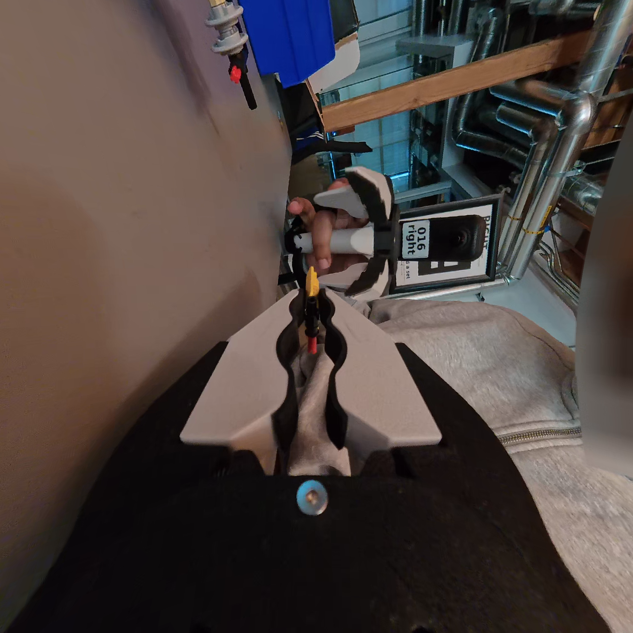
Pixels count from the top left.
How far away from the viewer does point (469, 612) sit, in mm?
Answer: Approximately 38 millimetres.
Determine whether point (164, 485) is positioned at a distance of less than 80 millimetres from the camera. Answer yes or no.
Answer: Yes.
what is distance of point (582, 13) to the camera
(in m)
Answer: Point (582, 13) sits about 2.018 metres away.
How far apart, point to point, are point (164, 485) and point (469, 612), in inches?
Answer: My estimate is 2.2 inches.
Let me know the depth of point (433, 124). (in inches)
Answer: About 187.7 inches from the camera.
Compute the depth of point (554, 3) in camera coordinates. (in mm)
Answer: Its depth is about 1972 millimetres.
